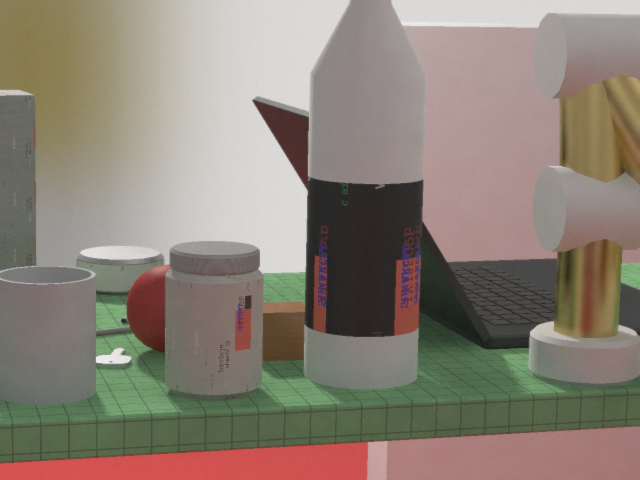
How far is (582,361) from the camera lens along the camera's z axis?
1213 mm

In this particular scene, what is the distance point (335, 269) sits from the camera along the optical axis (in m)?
1.188

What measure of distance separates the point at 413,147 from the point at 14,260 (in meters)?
0.487

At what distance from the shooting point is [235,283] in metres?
1.139

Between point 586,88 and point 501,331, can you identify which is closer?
point 586,88

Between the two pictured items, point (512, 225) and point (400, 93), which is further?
point (512, 225)

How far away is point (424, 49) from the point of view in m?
3.261

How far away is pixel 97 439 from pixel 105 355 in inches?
6.56

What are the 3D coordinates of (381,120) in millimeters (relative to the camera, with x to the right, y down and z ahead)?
(45, -87, 1165)

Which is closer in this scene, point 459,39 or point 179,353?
point 179,353

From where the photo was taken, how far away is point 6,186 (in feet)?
4.888

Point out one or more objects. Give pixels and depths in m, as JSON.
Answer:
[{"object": "jar", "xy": [214, 320], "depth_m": 1.140}, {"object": "block", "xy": [283, 331], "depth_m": 1.277}]

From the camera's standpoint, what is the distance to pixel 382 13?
3.864ft

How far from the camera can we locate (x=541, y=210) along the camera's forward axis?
124.2 cm

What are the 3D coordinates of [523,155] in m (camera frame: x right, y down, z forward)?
(0.427, -0.177, 3.357)

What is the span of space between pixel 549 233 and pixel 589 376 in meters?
0.113

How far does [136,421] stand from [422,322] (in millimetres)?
392

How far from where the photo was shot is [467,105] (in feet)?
10.845
